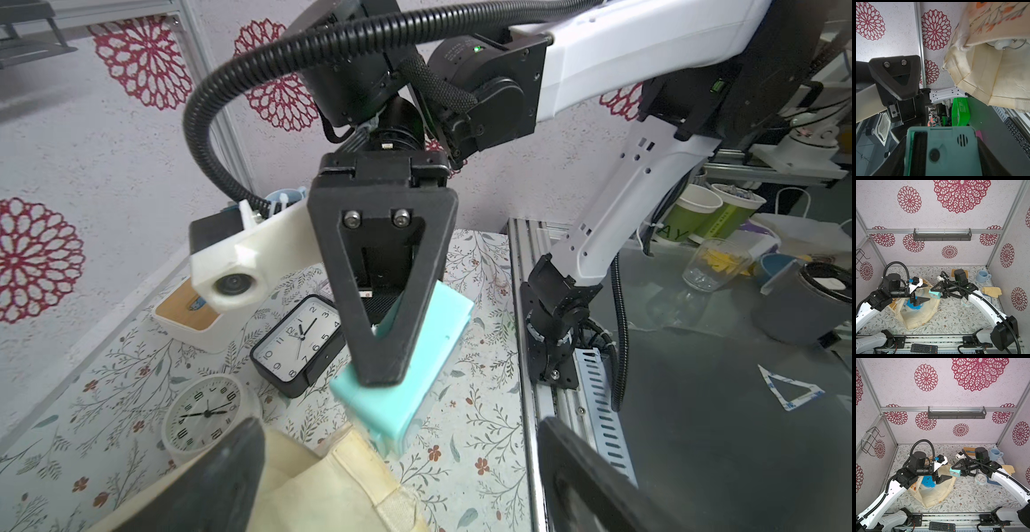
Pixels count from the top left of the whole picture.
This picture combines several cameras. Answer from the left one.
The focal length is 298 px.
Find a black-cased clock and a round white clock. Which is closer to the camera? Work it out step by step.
Black-cased clock: at (299, 346), depth ≈ 48.5 cm
Round white clock: at (207, 413), depth ≈ 40.7 cm
Depths: 40.7 < 48.5
Closer to the camera: round white clock
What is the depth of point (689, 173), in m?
0.303
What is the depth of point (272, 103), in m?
0.702
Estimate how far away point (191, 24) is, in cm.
60.3
